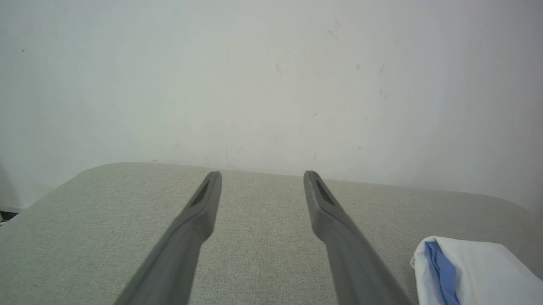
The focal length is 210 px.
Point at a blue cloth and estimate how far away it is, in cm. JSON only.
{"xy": [443, 270], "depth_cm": 19.3}
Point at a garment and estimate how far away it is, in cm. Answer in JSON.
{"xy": [487, 268], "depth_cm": 19.5}
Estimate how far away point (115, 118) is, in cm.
56.5
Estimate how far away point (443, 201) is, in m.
0.441
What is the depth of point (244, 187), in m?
0.403
